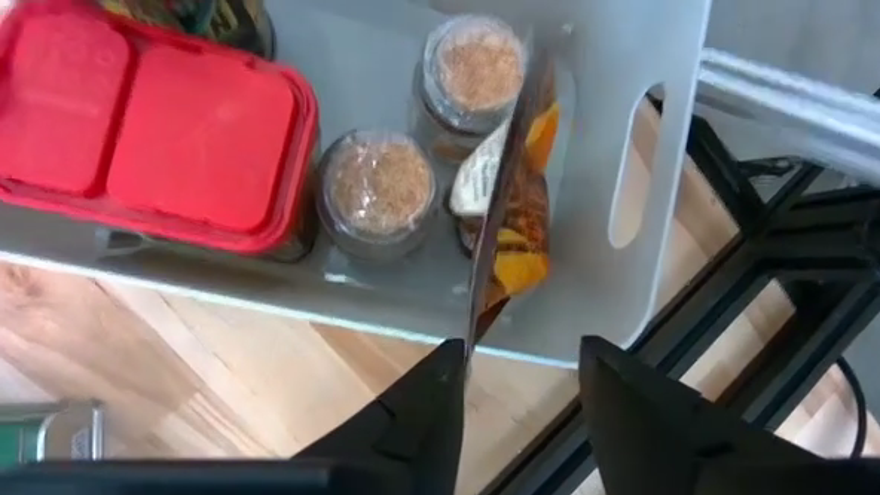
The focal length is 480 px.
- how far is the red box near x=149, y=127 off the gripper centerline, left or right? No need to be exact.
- 8 cm left
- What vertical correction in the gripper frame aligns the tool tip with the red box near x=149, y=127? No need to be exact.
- 5 cm up
